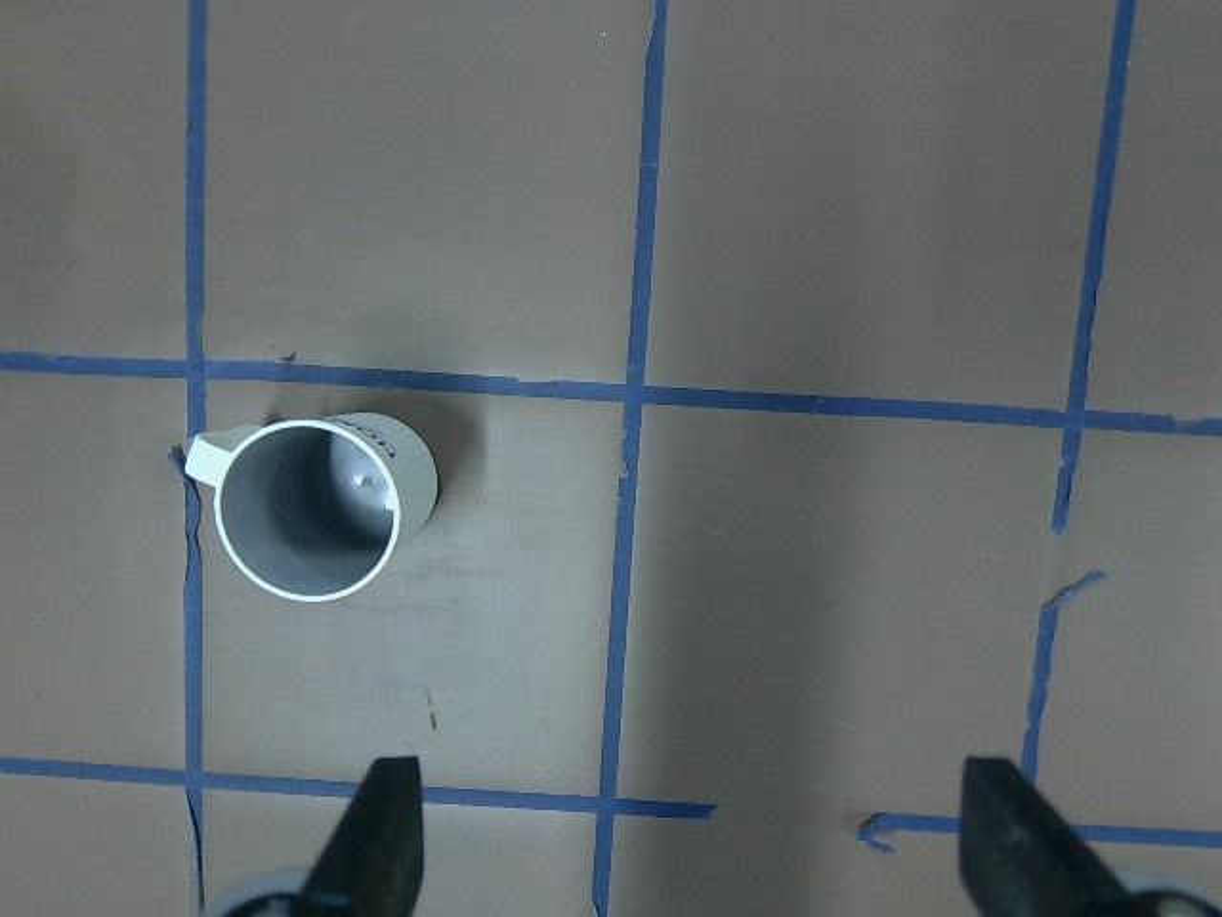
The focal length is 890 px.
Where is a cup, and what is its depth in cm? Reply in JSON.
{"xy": [316, 501], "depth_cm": 49.1}
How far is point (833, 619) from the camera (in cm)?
49.9
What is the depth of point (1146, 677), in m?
0.501
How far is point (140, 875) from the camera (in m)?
0.523
